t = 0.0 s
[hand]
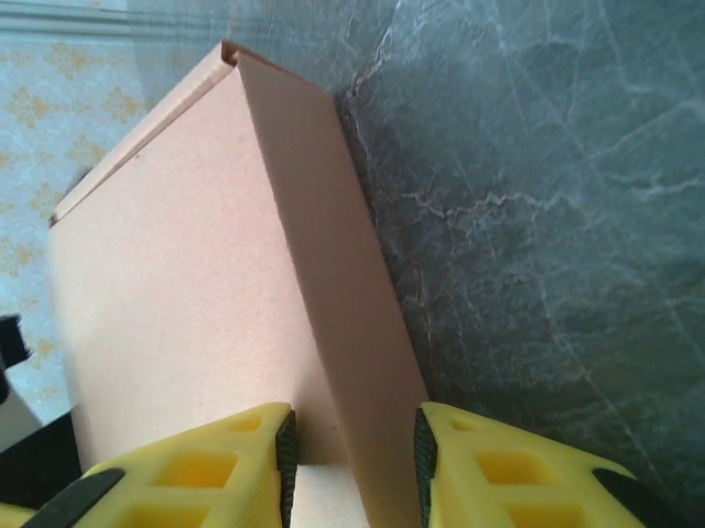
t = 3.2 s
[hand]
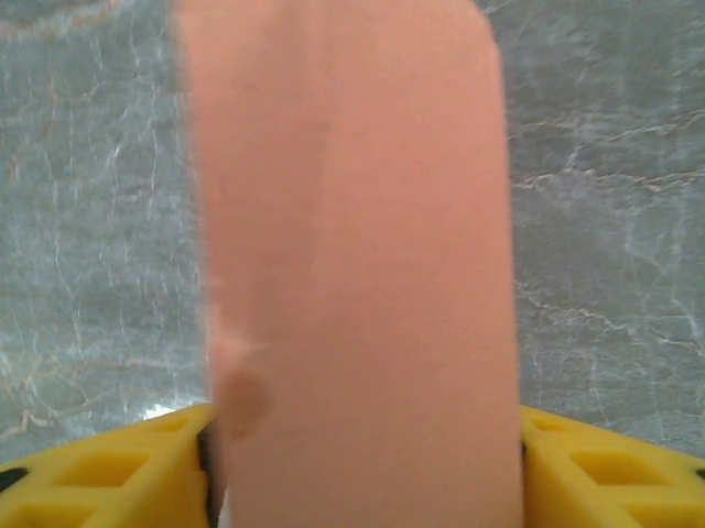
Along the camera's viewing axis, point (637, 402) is 6.1 in out.
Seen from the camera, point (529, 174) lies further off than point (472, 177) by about 3.5 in.
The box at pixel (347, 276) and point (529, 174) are 4.5 in apart.
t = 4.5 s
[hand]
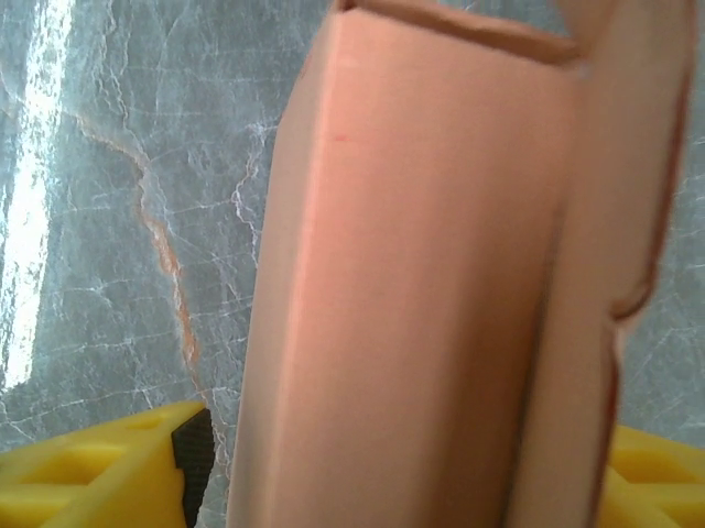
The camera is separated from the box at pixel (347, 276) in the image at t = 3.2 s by 2.5 in.
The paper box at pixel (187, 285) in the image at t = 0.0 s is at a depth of 4.7 in.
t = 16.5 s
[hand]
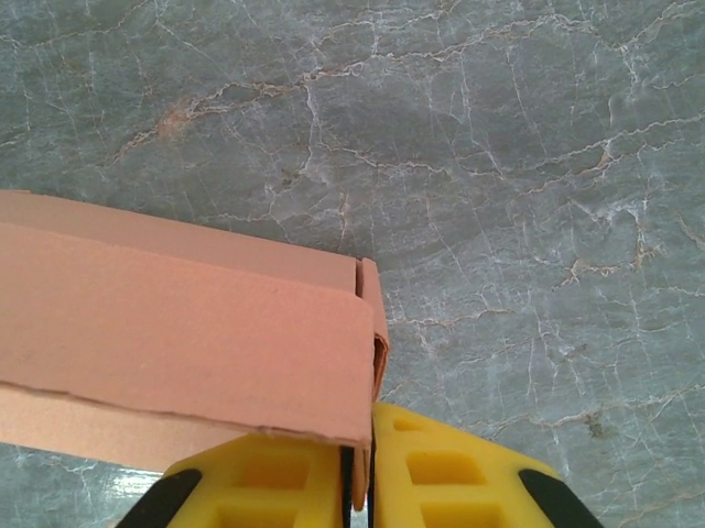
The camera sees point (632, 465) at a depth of 7.8 in.
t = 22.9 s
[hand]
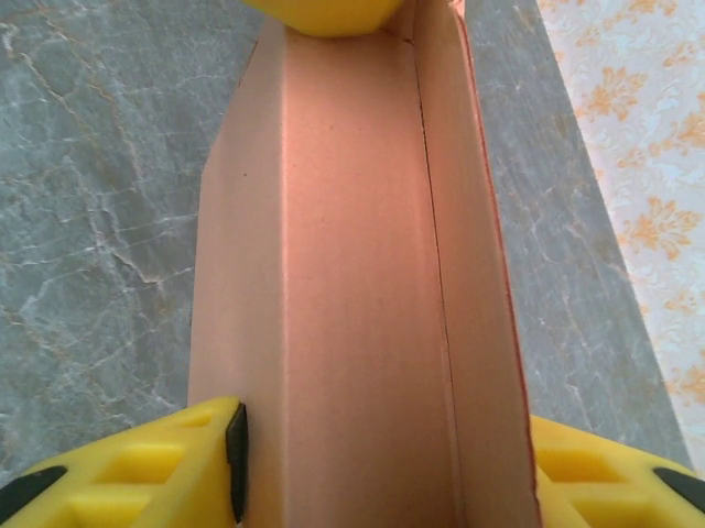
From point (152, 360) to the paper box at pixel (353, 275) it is 4.2 in.
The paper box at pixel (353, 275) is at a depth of 3.1 in.
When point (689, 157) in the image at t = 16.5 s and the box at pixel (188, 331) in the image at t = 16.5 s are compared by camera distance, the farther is point (689, 157) in the image at t = 16.5 s.
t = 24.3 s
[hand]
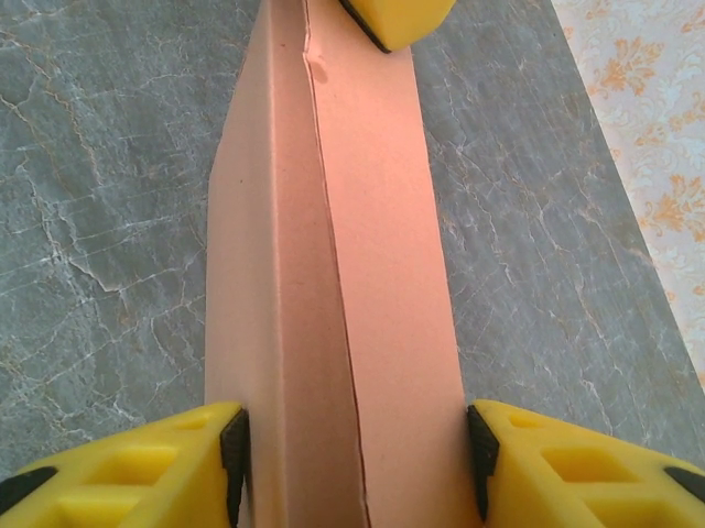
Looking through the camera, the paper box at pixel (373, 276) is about 3.3 in away.
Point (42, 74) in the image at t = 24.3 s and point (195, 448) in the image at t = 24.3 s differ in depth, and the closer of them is point (195, 448) in the image at t = 24.3 s.
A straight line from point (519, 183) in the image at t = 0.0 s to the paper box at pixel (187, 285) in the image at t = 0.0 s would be 3.5 in long.
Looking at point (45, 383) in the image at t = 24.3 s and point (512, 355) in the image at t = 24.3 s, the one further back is point (512, 355) in the image at t = 24.3 s.
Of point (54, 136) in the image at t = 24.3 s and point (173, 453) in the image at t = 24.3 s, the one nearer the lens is point (173, 453) in the image at t = 24.3 s.
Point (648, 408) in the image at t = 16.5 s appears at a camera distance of 7.8 in.
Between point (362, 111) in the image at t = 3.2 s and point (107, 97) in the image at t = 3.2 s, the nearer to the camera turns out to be point (362, 111) in the image at t = 3.2 s.
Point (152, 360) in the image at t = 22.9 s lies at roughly 6.0 in from the camera.
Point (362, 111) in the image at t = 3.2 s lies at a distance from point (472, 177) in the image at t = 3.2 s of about 0.8 in.
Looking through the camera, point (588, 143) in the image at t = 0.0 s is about 2.6 in away.
